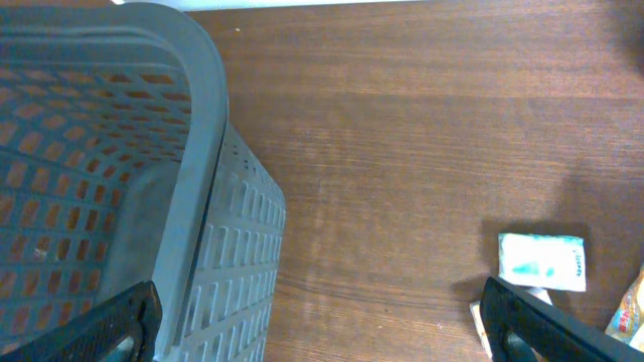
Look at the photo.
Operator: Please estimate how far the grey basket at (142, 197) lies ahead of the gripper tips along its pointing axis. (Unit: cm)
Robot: about 31.3 centimeters
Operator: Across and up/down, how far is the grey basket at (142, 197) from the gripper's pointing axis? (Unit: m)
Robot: 0.244 meters left, 0.140 meters down
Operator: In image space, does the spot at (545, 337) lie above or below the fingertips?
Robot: below
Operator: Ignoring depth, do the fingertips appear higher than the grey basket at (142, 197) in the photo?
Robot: no
